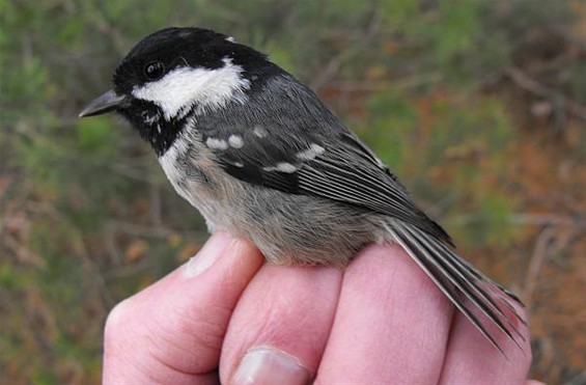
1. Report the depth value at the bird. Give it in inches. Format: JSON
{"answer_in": 6.5}
